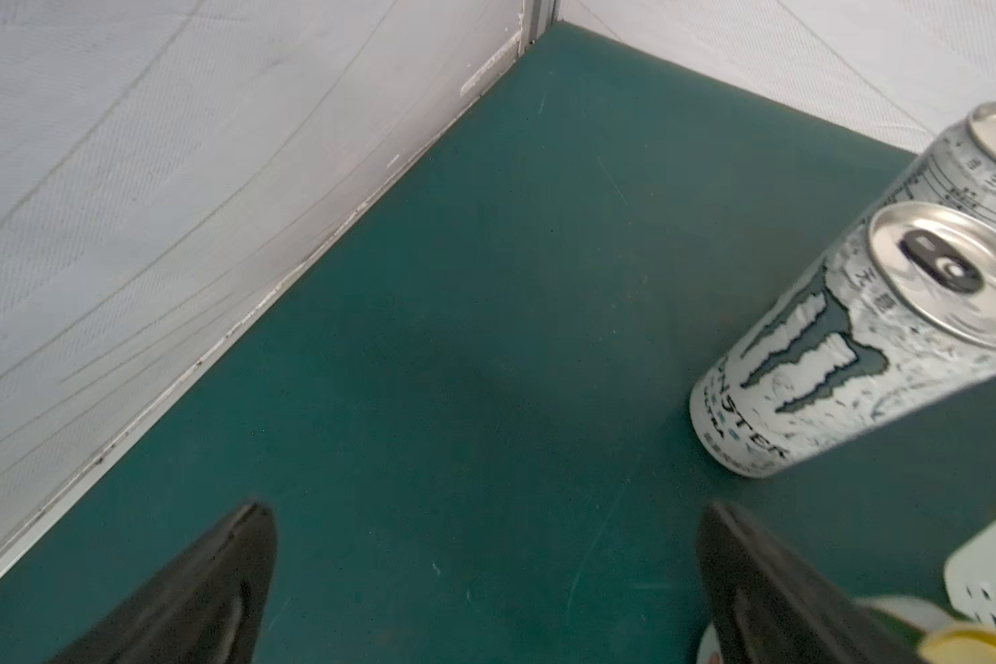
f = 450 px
- Which side of the fingers is the cream-and-green metal can @ 926,304 on, and how far over?
A: left 134 mm
B: right 134 mm
- B
- How far should I advance the hand so its fingertips are level with the cream-and-green metal can @ 926,304?
A: 56 mm
B: 35 mm
- A
- Where does the cream-and-green metal can @ 926,304 lie vertically with respect to the gripper's line of approach, according to the wrist camera? Report lengths in millimetres.
- up 18 mm
